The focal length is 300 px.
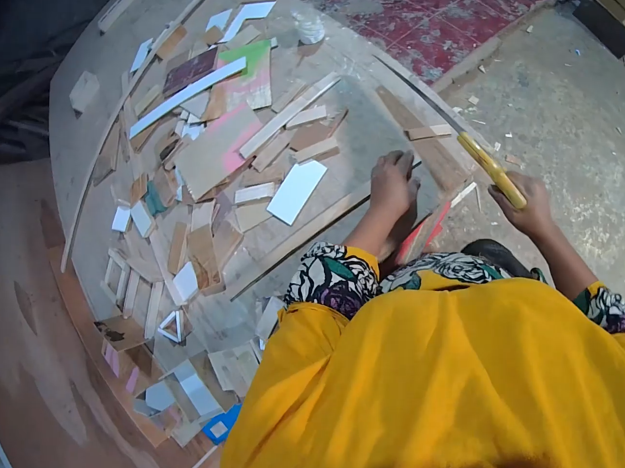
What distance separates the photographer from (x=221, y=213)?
660mm

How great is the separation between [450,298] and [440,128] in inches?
16.18

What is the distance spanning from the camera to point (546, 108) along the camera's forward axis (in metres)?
1.060

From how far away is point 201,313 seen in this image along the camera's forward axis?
0.648 meters

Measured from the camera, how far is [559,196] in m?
1.040

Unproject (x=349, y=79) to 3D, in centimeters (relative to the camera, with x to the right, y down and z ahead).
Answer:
(6.4, -35.1, 60.9)

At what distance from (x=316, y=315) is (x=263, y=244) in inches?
12.42

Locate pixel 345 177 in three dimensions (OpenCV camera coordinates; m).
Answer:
(0.063, -0.112, 0.586)

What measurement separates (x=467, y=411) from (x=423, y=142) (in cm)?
51.4

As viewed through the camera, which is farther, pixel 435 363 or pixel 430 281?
pixel 430 281

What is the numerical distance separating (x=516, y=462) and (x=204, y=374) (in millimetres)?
630

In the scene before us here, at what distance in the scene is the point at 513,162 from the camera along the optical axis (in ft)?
3.668

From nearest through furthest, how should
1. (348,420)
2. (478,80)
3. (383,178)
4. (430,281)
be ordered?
(348,420) → (430,281) → (383,178) → (478,80)

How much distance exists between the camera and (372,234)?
1.510 ft

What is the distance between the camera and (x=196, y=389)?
0.647 m

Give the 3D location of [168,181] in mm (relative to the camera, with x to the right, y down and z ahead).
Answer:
(-366, -137, 680)

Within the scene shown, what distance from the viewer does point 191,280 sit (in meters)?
0.647

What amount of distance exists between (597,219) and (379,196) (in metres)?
1.356

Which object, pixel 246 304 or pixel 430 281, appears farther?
pixel 246 304

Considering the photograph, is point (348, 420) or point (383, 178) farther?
point (383, 178)

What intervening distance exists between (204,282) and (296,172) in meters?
0.311

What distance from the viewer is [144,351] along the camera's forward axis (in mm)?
695

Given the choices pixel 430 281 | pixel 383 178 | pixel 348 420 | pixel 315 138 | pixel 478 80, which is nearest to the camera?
pixel 348 420
